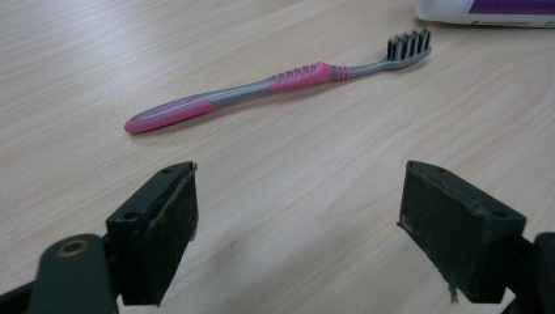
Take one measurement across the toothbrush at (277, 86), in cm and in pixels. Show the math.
True size: about 18.7 cm
Edges: (127, 131), (429, 42)
Size in the image = sqrt((429 - 127)^2 + (131 - 42)^2) = 315 px
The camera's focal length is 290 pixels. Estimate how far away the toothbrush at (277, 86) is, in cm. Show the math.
Distance from the camera = focal length * true size / size in the image = 290 * 18.7 / 315 = 17.2 cm
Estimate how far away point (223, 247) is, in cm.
12.3
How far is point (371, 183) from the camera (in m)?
0.14
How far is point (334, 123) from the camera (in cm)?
15.8
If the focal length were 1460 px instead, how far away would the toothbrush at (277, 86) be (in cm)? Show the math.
Distance from the camera = focal length * true size / size in the image = 1460 * 18.7 / 315 = 86.7 cm
